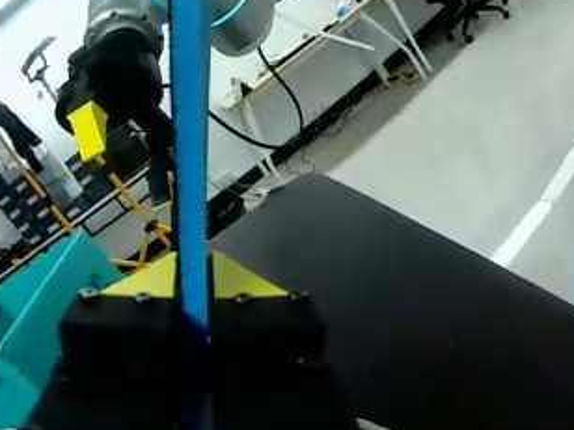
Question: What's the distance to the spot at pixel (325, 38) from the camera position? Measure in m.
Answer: 2.590

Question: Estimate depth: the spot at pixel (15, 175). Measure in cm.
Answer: 240.3

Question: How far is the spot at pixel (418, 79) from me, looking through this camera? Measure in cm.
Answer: 286.1

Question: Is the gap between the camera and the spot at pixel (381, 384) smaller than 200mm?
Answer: no

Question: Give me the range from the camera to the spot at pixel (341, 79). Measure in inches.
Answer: 127.5

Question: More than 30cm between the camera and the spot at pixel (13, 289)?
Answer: yes

